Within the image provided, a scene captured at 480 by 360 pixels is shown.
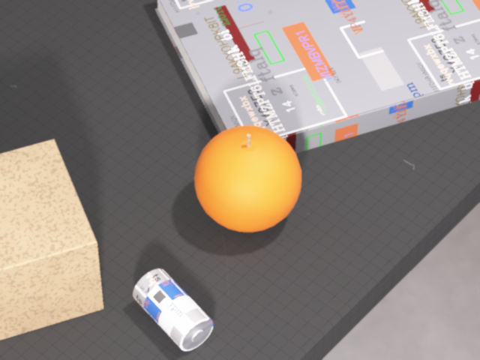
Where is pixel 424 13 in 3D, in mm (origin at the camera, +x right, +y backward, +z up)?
(134, -1179, 121)

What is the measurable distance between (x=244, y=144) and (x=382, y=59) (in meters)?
0.161

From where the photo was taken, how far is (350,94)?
1.125 meters

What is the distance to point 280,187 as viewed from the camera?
103.3 cm

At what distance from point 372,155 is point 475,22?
0.138 m

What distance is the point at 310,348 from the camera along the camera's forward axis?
3.329 feet

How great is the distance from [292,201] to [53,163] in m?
0.155

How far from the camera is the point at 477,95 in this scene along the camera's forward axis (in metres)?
1.148

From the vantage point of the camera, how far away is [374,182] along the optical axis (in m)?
1.101

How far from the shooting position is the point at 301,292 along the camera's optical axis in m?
1.041

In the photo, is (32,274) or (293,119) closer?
(32,274)

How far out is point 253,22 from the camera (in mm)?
1172

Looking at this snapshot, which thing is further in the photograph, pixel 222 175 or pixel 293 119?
pixel 293 119

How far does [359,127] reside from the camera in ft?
3.688

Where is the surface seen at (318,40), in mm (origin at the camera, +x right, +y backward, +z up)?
(56, -1160, 99)

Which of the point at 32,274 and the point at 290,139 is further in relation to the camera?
the point at 290,139

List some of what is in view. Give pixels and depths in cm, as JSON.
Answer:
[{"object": "battery", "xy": [172, 309], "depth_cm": 100.1}]

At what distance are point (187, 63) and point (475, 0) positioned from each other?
217mm
